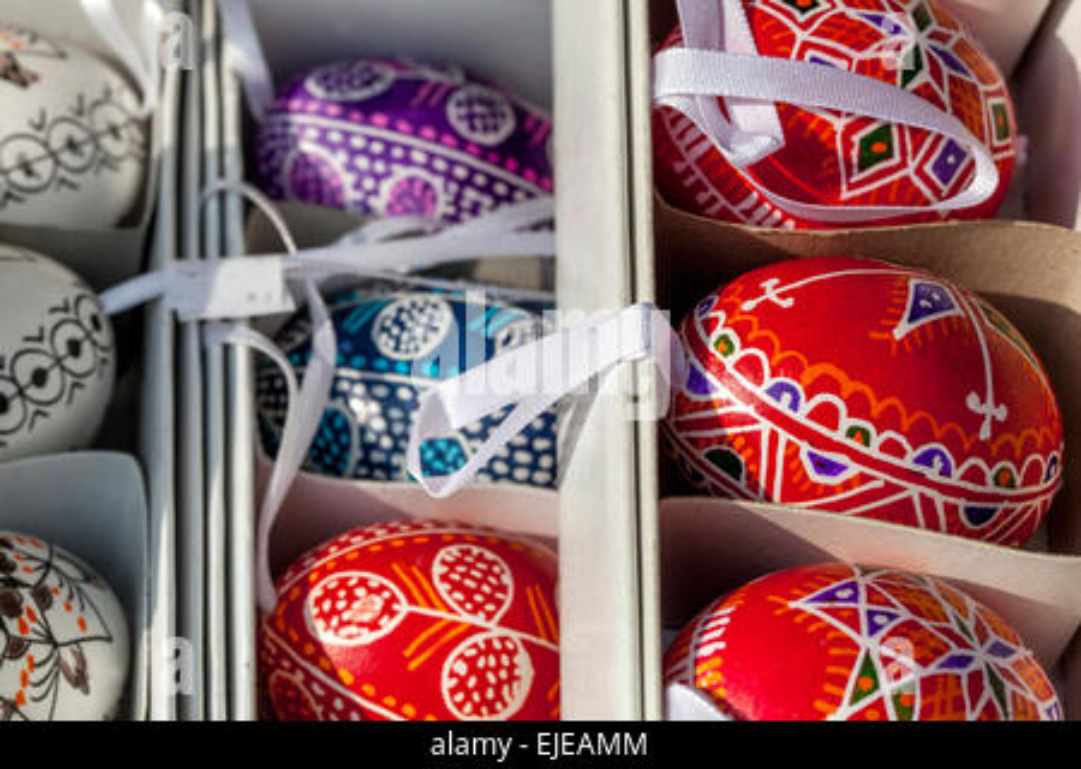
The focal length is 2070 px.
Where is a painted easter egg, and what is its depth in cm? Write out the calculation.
Location: (868, 402)
Endpoints: (685, 349), (1060, 445)
Size in pixels = √((1060 - 685)² + (445 - 349)²) = 387 px
Actual size ≈ 5.3 cm
Depth = focal length × actual size / size in pixels = 2070 × 5.3 / 387 = 28.3 cm
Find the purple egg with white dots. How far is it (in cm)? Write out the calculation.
Location: (402, 142)
Endpoints: (255, 135), (551, 150)
Size in pixels = √((551 - 255)² + (150 - 135)²) = 296 px
Actual size ≈ 4.9 cm
Depth = focal length × actual size / size in pixels = 2070 × 4.9 / 296 = 34.3 cm
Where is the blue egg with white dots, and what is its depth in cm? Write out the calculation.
Location: (399, 378)
Endpoints: (258, 380), (553, 409)
Size in pixels = √((553 - 258)² + (409 - 380)²) = 296 px
Actual size ≈ 4.7 cm
Depth = focal length × actual size / size in pixels = 2070 × 4.7 / 296 = 32.9 cm
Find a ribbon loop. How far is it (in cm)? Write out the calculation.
Location: (536, 385)
Endpoints: (407, 450), (666, 320)
Size in pixels = √((666 - 407)² + (450 - 320)²) = 290 px
Actual size ≈ 4.0 cm
Depth = focal length × actual size / size in pixels = 2070 × 4.0 / 290 = 28.6 cm
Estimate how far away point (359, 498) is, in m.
0.32
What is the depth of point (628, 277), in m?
0.28
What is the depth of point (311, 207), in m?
0.34
